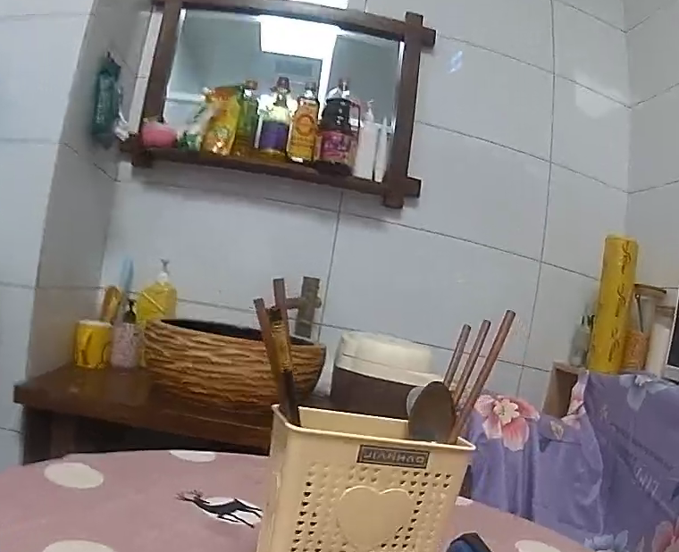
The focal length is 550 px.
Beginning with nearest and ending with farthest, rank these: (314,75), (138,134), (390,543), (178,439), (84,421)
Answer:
(390,543)
(84,421)
(178,439)
(138,134)
(314,75)

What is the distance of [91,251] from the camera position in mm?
1249

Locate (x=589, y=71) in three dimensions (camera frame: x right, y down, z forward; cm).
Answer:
(83.0, -68.9, 156.9)

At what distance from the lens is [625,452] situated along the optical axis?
1.05m

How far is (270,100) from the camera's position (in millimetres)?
1374

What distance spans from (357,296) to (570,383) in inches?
25.53

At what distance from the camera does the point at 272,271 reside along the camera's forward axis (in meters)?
1.42

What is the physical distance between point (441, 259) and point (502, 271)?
18.5 centimetres

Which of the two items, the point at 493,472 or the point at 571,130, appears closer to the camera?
the point at 493,472

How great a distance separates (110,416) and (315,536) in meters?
0.69

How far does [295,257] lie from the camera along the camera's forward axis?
1426 millimetres

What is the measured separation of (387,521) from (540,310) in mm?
1285

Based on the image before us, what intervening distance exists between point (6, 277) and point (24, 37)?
1.748ft

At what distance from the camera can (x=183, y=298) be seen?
138.2cm

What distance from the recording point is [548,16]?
155.8 cm

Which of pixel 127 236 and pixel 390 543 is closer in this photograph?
pixel 390 543

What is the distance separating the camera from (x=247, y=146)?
4.427 feet

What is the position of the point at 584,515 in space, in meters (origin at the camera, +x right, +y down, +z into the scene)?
(0.545, 0.465, 1.001)

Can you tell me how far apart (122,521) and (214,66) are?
4.219 ft

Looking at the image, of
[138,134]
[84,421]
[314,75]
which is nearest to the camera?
[84,421]

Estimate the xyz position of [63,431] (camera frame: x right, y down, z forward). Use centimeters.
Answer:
(-51.5, 28.4, 90.6)

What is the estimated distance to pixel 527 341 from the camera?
1507 millimetres

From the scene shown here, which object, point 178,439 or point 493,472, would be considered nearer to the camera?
point 493,472
